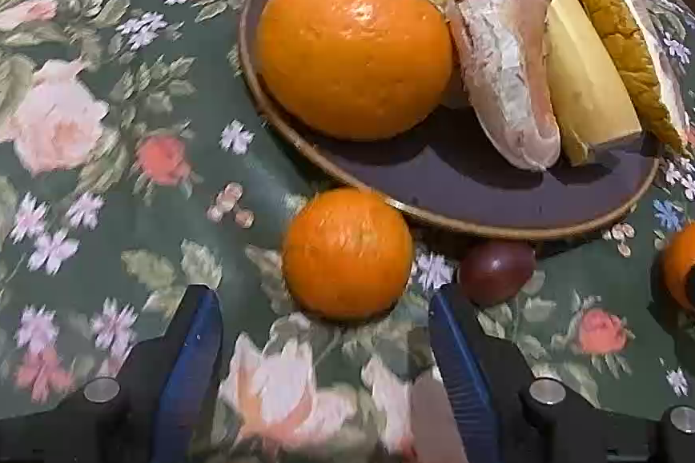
Side to side, the width of the small orange at [346, 249] is about 3.5 cm.
A string stretched from the large orange at [355, 51] to the dark round plate at [443, 173] would measure 6.2 cm.
The depth at the large orange at [355, 51] is 13.8 cm.
Relative to the camera, the dark round plate sits at a depth of 17.5 cm.
